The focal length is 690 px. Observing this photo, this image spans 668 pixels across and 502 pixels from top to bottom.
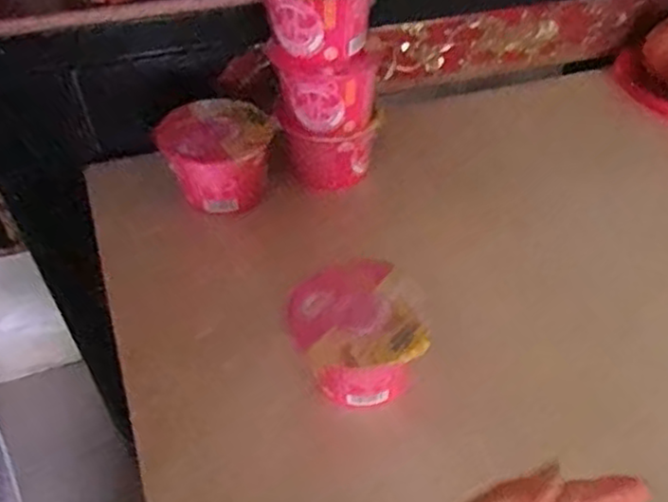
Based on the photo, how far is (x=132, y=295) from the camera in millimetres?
817

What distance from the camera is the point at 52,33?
1.979 feet

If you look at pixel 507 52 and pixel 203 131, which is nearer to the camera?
pixel 203 131

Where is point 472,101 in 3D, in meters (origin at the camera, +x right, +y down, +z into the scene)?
(0.174, -0.184, 0.841)

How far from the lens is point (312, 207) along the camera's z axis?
88.5 centimetres

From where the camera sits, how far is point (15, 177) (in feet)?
2.38

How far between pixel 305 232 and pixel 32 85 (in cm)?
33.5

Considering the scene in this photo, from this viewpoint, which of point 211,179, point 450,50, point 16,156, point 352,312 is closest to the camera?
point 352,312

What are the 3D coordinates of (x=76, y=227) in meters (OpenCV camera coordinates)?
(-0.265, -0.023, 0.783)

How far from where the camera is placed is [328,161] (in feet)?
2.15

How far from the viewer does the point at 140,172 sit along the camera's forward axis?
0.75 m

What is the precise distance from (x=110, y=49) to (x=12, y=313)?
3.361 ft

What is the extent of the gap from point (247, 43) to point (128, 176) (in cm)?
18.4

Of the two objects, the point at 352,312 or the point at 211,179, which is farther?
the point at 211,179

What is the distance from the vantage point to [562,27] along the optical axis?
31.30 inches

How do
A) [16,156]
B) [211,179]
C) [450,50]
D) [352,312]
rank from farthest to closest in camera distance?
[450,50]
[16,156]
[211,179]
[352,312]

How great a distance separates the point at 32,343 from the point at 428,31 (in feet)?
3.82

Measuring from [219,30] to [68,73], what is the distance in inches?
5.25

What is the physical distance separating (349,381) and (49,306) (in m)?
1.19

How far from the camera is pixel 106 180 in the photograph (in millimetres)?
738

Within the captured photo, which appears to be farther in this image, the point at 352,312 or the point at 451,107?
the point at 451,107

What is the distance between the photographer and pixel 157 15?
0.62m

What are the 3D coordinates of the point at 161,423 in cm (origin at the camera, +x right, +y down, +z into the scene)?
(-20.2, 21.0, 87.0)
